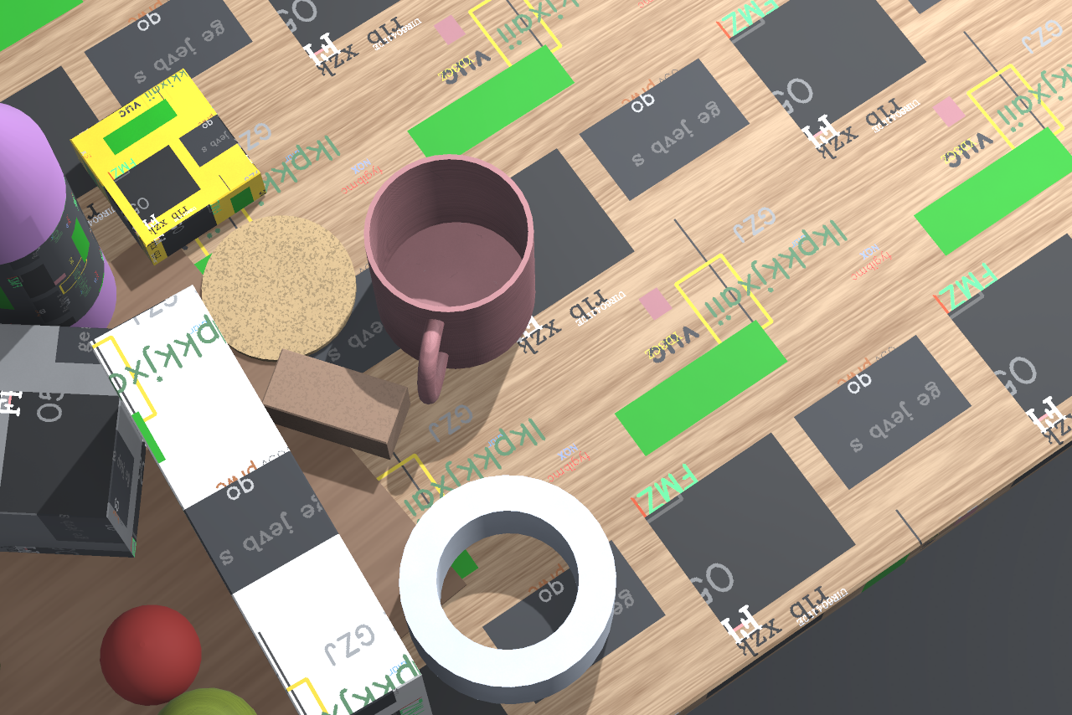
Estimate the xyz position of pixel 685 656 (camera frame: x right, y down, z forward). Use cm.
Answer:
(8.2, 16.4, 131.1)

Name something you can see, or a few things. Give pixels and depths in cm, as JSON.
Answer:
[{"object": "ball", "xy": [150, 655], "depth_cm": 125.8}]

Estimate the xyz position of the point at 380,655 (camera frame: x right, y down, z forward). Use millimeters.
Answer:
(-73, 140, 1125)

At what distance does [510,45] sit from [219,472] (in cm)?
39.3

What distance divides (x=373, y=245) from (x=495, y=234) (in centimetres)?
9.5

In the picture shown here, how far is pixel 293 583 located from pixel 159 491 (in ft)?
0.752

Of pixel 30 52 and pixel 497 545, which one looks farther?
pixel 30 52

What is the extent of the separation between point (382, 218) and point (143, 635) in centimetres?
26.2

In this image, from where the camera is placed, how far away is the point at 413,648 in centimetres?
131.4

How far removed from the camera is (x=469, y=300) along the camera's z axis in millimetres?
1375

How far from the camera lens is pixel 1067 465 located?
90.13 inches

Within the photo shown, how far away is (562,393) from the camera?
4.464 feet

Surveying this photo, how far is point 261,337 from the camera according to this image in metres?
1.367

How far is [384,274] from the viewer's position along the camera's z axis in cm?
138.1

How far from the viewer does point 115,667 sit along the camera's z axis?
4.143 ft

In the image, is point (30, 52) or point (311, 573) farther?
point (30, 52)

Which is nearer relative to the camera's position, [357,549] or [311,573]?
[311,573]

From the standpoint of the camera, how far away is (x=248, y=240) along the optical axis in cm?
138.7
